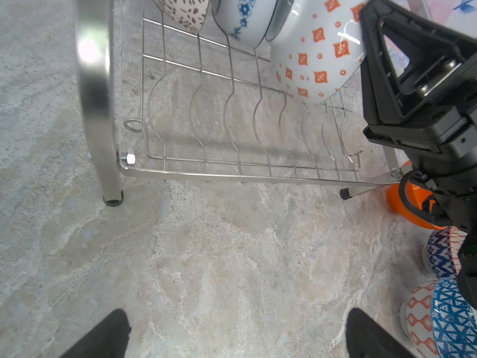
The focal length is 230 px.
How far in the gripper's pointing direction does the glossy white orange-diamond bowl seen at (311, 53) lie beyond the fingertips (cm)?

14.3 centimetres

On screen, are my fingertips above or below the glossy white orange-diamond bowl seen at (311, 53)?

below

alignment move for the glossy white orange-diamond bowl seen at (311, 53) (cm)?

right: 5.8 centimetres, then up: 9.7 centimetres

